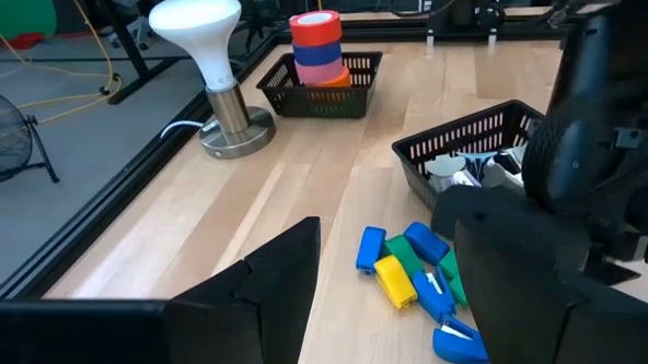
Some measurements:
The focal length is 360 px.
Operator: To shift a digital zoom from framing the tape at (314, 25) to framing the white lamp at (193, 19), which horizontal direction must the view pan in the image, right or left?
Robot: left
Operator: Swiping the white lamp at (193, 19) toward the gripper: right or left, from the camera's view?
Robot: right
